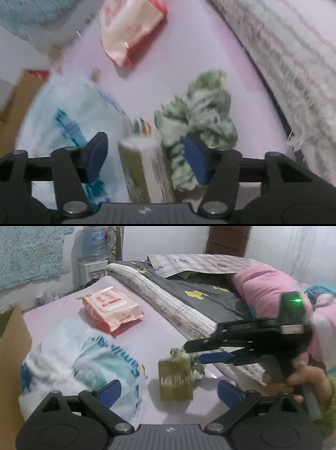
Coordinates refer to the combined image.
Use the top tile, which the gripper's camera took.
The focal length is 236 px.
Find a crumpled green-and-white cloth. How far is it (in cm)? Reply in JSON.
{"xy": [198, 110], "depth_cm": 16.4}
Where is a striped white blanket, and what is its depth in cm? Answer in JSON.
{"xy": [300, 46], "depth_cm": 13.8}
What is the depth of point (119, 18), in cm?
35.4
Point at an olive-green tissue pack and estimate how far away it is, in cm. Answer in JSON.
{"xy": [144, 171], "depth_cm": 13.0}
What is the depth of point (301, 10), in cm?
14.4
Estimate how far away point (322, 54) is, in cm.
12.2
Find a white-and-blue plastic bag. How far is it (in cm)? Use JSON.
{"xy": [77, 110], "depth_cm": 27.7}
